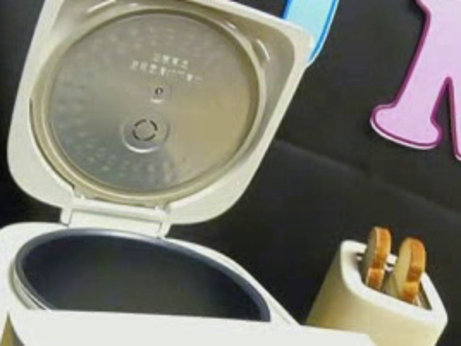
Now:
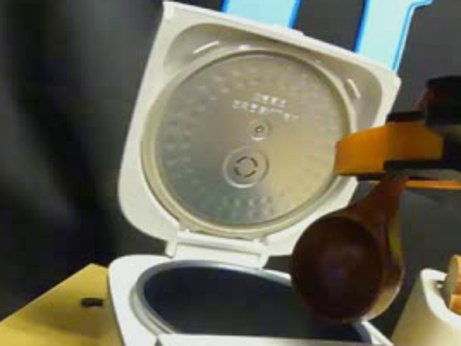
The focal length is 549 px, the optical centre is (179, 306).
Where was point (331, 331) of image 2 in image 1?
[228, 306]
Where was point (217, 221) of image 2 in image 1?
[115, 187]
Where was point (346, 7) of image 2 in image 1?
out of view
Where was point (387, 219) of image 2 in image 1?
moved
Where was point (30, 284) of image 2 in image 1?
out of view
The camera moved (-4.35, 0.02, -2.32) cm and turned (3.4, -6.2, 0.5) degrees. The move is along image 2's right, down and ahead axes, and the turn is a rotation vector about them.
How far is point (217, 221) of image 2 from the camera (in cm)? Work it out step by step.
In image 1: (115, 187)
Lens distortion: too large to triangulate
Depth: about 52.4 cm
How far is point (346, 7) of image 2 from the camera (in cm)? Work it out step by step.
In image 1: out of view, so can't triangulate
Depth: about 68.4 cm
